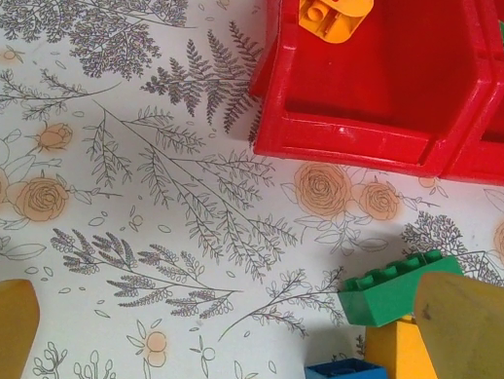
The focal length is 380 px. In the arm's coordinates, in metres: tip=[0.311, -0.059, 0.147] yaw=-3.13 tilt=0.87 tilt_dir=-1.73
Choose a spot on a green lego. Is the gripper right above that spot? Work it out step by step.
Green lego: pixel (376, 299)
Going straight down, the gripper lands at: (180, 307)
Error right in the picture ≈ 0.102 m
Error up in the picture ≈ 0.002 m
Picture right, in the arm's axes = (cos(yaw), sin(yaw)) = (cos(-3.13), sin(-3.13)) = (-1.000, -0.012)
Picture up, in the arm's axes = (-sin(yaw), cos(yaw)) = (0.012, -1.000)
Move = error right × picture right + error up × picture up = 0.102 × (-1.000, -0.012) + 0.002 × (0.012, -1.000) = (-0.102, -0.003) m
Goal = tip + move = (0.311, -0.059) + (-0.102, -0.003) = (0.209, -0.062) m
Distance to move = √((-0.102)² + (-0.003)²) = 0.102 m
Lined up (within 0.02 m)? 0.102 ≥ 0.02, so no
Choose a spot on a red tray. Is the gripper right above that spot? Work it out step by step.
Red tray: pixel (393, 97)
Going straight down, the gripper lands at: (180, 307)
Error right in the picture ≈ 0.152 m
Error up in the picture ≈ 0.141 m
Picture right, in the arm's axes = (cos(yaw), sin(yaw)) = (cos(-3.13), sin(-3.13)) = (-1.000, -0.012)
Picture up, in the arm's axes = (-sin(yaw), cos(yaw)) = (0.012, -1.000)
Move = error right × picture right + error up × picture up = 0.152 × (-1.000, -0.012) + 0.141 × (0.012, -1.000) = (-0.150, -0.143) m
Goal = tip + move = (0.311, -0.059) + (-0.150, -0.143) = (0.161, -0.202) m
Distance to move = √((-0.150)² + (-0.143)²) = 0.207 m
Lined up (within 0.02 m)? 0.207 ≥ 0.02, so no
